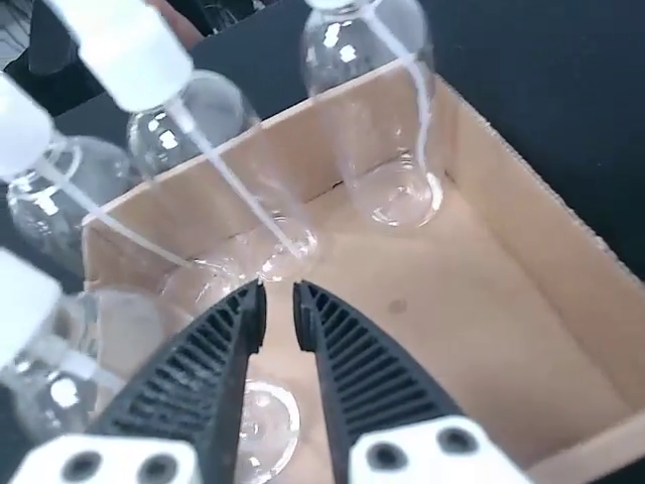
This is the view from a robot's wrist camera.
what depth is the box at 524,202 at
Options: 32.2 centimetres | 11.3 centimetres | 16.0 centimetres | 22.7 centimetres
16.0 centimetres
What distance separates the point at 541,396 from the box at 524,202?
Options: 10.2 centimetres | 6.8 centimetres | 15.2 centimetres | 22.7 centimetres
6.8 centimetres
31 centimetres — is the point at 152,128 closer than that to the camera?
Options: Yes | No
Yes
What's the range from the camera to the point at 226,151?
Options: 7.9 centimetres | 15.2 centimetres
15.2 centimetres
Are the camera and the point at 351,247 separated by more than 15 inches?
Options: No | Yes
No
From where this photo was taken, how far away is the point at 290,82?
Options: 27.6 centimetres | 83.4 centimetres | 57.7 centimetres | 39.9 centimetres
27.6 centimetres
